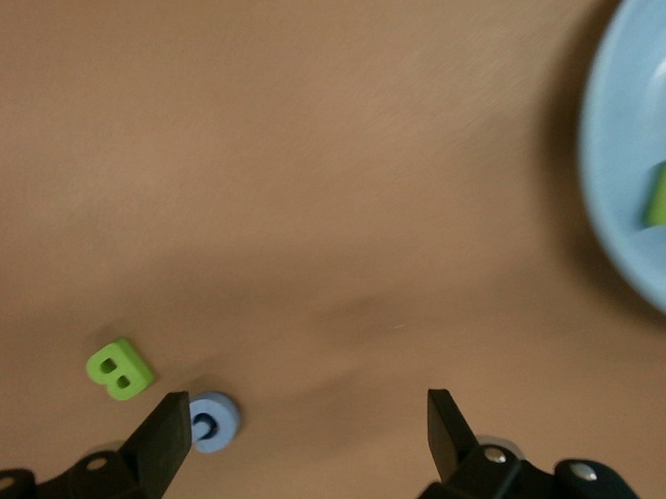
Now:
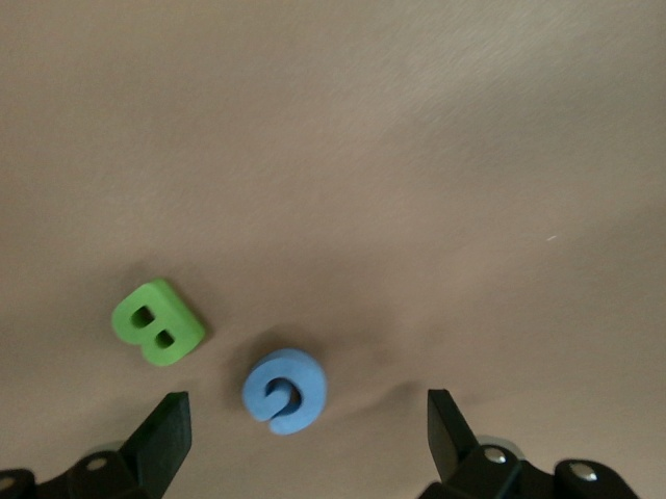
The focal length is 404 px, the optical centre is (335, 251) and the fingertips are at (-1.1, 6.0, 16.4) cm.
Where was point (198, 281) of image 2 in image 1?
[149, 340]
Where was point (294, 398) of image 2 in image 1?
[213, 428]
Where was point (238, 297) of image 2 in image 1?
[177, 354]
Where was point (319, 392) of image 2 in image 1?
[231, 424]
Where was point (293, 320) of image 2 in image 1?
[215, 372]
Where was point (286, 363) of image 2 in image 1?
[208, 403]
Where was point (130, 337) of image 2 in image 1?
[99, 379]
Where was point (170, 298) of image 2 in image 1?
[128, 353]
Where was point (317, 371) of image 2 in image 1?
[230, 409]
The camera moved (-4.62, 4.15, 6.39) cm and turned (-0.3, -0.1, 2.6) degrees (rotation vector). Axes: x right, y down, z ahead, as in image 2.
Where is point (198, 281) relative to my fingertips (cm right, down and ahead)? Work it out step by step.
Same point in image 1: (149, 340)
Lens distortion: small
Corrected for the turn = (149, 340) rotated by (0.3, 0.1, -2.6) degrees = (154, 346)
Disparity in y = 346 - 281 = 65 px
Pixels from centre = 346 - 251 = 95 px
Depth = (focal length * move down - pixels from centre * move ahead) / disparity = (404 * 4.15 - 95 * 6.39) / 65 = (1676.6 - 607.05) / 65 = 1069.55 / 65 = 16.5 cm
Right of the camera = (x - centre x) * depth / focal length = (198 - 335) * 16.5 / 404 = -5.6 cm
Down from the camera = (y - centre y) * depth / focal length = (281 - 251) * 16.5 / 404 = 1.2 cm
Offset = (right, down, depth) - fingertips = (-5.6, 1.2, 16.5) - (-1.1, 6.0, 16.4) = (-4.5, -4.8, 0.1) cm
Between the fingers? no
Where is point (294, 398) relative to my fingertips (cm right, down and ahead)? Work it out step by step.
Same point in image 1: (213, 428)
Lens distortion: small
Corrected for the turn = (213, 428) rotated by (0.3, 0.1, -2.6) degrees = (222, 431)
Disparity in x = 222 - 294 = -72 px
Pixels from centre = 222 - 335 = -113 px
Depth = (focal length * move right - pixels from centre * move ahead) / disparity = (404 * (-4.62) - (-113) * 6.39) / (-72) = (-1866.48 - (-722.07)) / (-72) = -1144.41 / (-72) = 15.9 cm
Right of the camera = (x - centre x) * depth / focal length = (294 - 335) * 15.9 / 404 = -1.6 cm
Down from the camera = (y - centre y) * depth / focal length = (398 - 251) * 15.9 / 404 = 5.8 cm
Offset = (right, down, depth) - fingertips = (-1.6, 5.8, 15.9) - (-1.1, 6.0, 16.4) = (-0.5, -0.2, -0.5) cm
Between the fingers? yes
